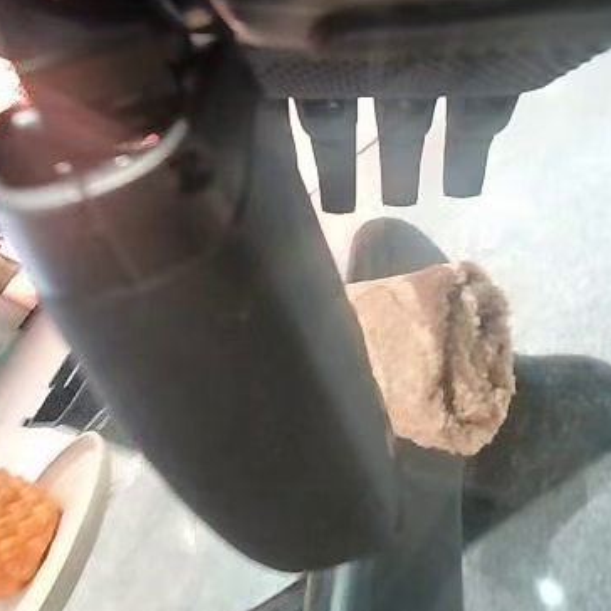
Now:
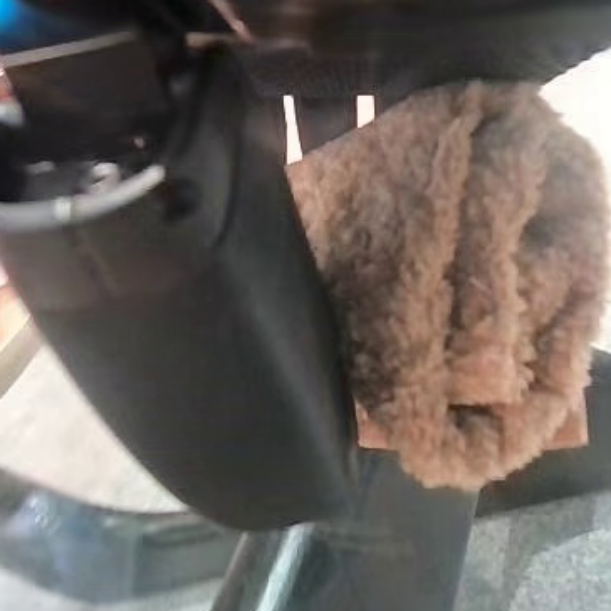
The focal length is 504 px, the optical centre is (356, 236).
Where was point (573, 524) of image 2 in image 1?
[573, 502]
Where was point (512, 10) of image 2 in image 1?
on the gripper
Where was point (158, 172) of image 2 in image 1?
moved
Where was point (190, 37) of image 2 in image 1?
on the gripper
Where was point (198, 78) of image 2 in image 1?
on the gripper
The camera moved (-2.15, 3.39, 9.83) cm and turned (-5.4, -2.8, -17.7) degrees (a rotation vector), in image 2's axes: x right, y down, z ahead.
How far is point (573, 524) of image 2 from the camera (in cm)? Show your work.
In image 1: (573, 502)
Lens distortion: small
Corrected for the turn = (573, 502) rotated by (5.4, 2.8, 17.7) degrees = (509, 503)
Disparity in x = 509 − 573 = -64 px
Pixels from centre = 509 − 356 = 153 px
Depth = (focal length × move right − pixels from centre × move ahead) / disparity = (504 × (-2.15) − 153 × 9.83) / (-64) = (-1083.6 − 1503.99) / (-64) = -2587.59 / (-64) = 40.4 cm
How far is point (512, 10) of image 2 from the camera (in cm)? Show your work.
In image 1: it moves with the camera, so can't triangulate
Depth by eye ≈ 5.7 cm
